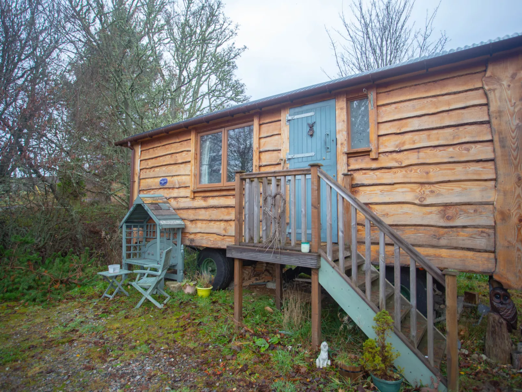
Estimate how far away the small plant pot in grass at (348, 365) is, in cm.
277.7
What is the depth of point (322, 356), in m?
2.95
